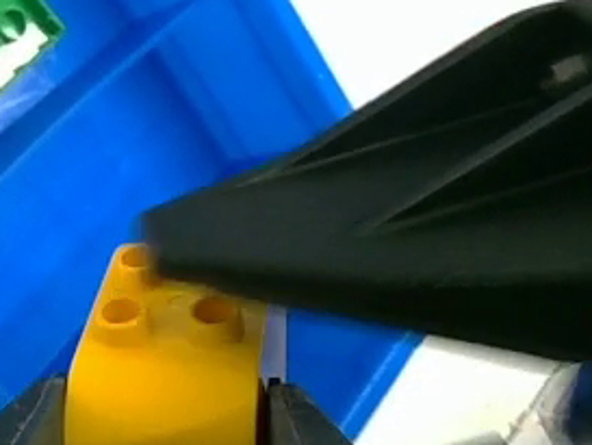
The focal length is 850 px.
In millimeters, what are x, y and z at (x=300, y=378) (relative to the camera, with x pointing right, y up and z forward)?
(1, -73, 394)

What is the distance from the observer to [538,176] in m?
0.131

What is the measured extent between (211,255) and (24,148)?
211mm

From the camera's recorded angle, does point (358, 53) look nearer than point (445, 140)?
No

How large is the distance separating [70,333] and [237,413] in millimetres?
239

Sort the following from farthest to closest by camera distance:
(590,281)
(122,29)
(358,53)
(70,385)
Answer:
(358,53)
(122,29)
(70,385)
(590,281)

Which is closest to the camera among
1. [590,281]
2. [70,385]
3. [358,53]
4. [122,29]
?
[590,281]

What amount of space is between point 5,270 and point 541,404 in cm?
40.6

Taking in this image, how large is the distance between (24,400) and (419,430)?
16.28 inches

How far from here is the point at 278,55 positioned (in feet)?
1.169

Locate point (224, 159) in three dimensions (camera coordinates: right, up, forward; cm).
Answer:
(-3.6, 3.0, 41.7)

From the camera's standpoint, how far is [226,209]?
13.5 centimetres

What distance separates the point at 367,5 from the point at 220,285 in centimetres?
40.5

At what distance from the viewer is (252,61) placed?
0.367 metres

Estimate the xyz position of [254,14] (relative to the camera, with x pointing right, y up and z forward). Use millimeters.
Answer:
(-17, 83, 347)

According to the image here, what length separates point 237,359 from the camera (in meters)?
0.137

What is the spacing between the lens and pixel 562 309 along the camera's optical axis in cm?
10.9

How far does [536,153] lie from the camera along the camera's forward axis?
13.0cm

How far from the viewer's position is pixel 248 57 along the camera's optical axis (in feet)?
1.201

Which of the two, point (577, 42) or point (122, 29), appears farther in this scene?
point (122, 29)

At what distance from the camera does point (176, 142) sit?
1.309ft

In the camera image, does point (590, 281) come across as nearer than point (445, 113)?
Yes

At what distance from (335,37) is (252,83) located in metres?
0.126
